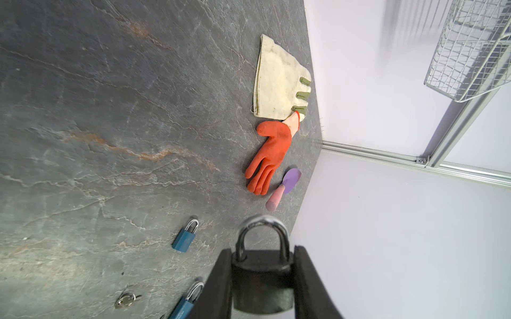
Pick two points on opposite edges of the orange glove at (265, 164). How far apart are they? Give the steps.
Real size ≈ 15.2 cm
Edge pixels: (258, 194), (277, 121)
Size in the image = √((277 − 258)² + (194 − 121)²) = 75 px
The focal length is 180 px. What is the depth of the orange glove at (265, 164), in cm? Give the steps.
Distance = focal length × real size / size in the image = 180 × 15.2 / 75 = 36.5 cm
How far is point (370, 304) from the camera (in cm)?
55.7
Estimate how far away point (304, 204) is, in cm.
74.9
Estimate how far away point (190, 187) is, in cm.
25.0
